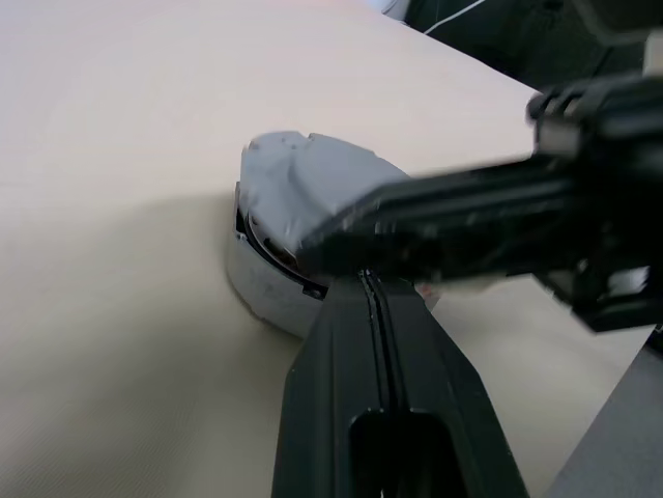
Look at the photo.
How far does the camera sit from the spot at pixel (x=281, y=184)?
approx. 14.2 cm
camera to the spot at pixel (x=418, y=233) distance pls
approx. 9.5 cm
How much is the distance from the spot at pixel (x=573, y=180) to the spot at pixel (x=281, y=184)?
approx. 8.8 cm
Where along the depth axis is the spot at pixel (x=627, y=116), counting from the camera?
approx. 8.2 cm
